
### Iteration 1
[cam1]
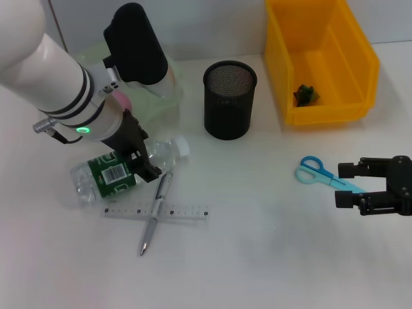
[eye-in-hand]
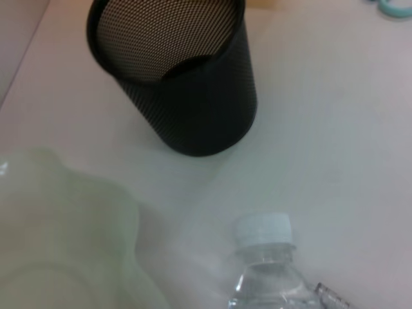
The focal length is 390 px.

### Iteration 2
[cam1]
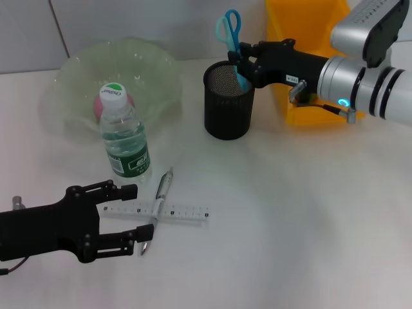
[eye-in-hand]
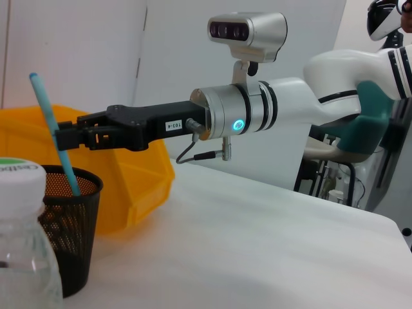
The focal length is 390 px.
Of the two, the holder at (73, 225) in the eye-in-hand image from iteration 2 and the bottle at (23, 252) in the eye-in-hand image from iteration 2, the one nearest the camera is the bottle.
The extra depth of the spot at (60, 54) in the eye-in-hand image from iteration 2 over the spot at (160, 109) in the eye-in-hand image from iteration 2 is 21.4cm.
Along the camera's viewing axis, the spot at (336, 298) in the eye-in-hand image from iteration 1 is 22.6cm out.
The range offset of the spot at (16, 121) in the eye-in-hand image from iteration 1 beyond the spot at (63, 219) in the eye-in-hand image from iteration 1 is 5.6cm.
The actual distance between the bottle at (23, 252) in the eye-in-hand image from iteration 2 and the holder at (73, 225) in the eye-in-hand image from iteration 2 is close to 17.6cm.
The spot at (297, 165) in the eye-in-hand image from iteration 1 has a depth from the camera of 26.1cm.
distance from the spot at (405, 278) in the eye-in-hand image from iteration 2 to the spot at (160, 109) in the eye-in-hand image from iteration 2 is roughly 41.5cm
